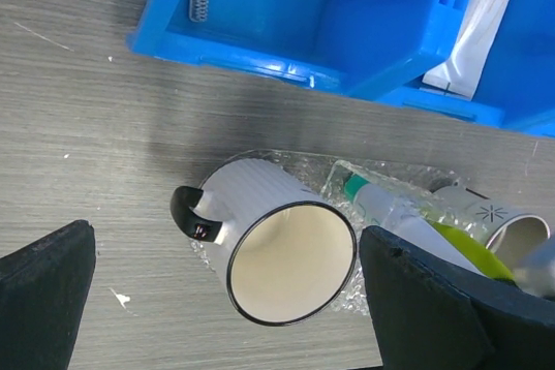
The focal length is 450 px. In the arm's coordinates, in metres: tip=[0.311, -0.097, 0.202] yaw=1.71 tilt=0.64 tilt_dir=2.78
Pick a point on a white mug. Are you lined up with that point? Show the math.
White mug: at (277, 235)
Going straight down, the gripper lands at: (139, 126)
Offset right in the image: about 0.105 m
Offset up in the image: about -0.094 m
Image right, in the arm's axes = (cos(yaw), sin(yaw)) = (cos(1.71), sin(1.71)) = (-0.139, 0.990)
Image up, in the arm's axes = (-sin(yaw), cos(yaw)) = (-0.990, -0.139)
Move = offset right * image right + offset up * image up = 0.105 * (-0.139, 0.990) + (-0.094) * (-0.990, -0.139) = (0.078, 0.117) m
Goal = tip + move = (0.311, -0.097) + (0.078, 0.117) = (0.389, 0.020) m
Distance to move = sqrt(0.078^2 + 0.117^2) = 0.141 m
Lined up (within 0.02 m)? 0.141 >= 0.02, so no
